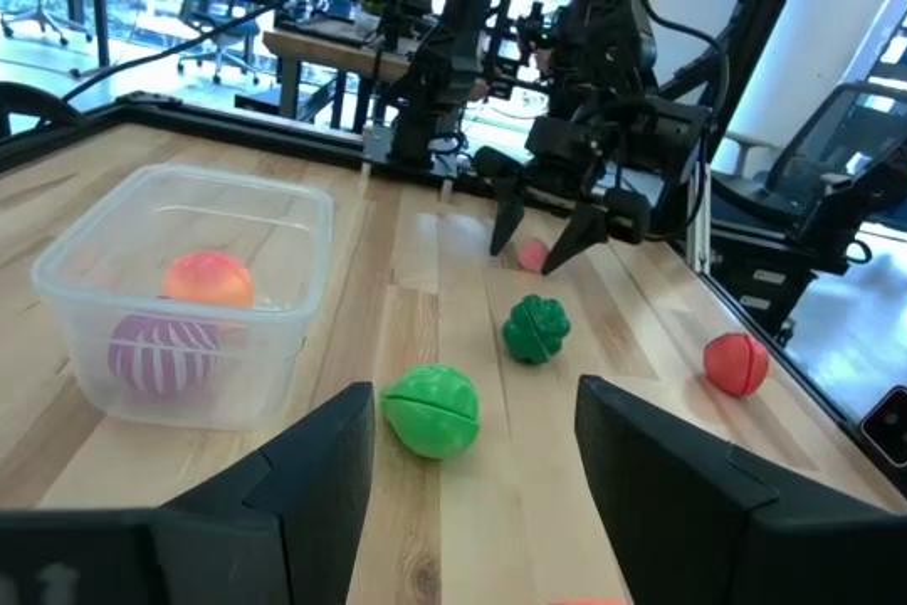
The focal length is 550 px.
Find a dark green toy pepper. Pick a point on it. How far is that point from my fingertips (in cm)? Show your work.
Where the fingertips would meet: pixel (472, 403), depth ≈ 11.0 cm
Dark green toy pepper: pixel (538, 325), depth ≈ 38.7 cm
Ahead = object depth − fingertip depth = 38.7 − 11.0 = 27.7 cm
Right of the fingertips ≈ 7.2 cm
Down from the fingertips ≈ -0.7 cm
Straight-line distance = √(ahead² + right² + down²) = √(27.7² + 7.2² + (-0.7)²) = 28.6 cm
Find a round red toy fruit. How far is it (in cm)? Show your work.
Position in the image: (736, 353)
Edge pixels: (736, 333), (736, 395)
Size in the image = 395 − 333 = 62 px
Physical size ≈ 4.9 cm
Distance from the camera = focal length × physical size / size in the image = 550 × 4.9 / 62 = 43.5 cm
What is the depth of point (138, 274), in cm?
34.2
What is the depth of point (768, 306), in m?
0.799
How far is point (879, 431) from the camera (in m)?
0.390
